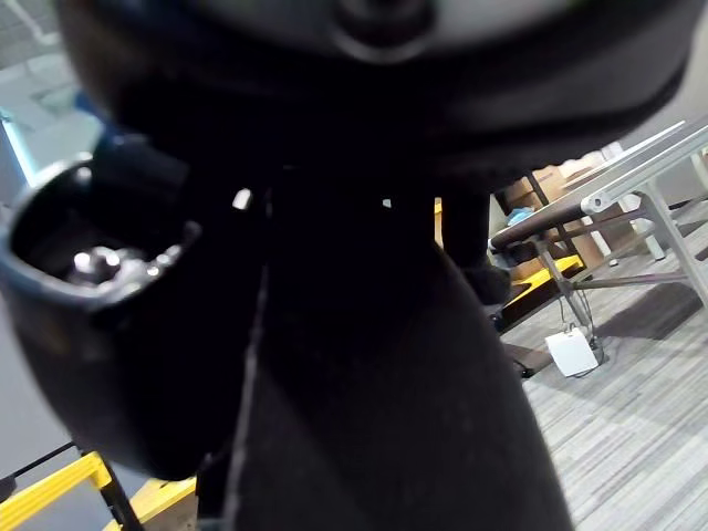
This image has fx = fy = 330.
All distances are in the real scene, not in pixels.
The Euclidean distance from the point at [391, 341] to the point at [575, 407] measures 1.5 metres.
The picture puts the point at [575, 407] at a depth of 1.3 metres.
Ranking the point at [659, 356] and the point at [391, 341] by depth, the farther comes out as the point at [659, 356].
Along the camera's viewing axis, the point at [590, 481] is 0.9 metres out.
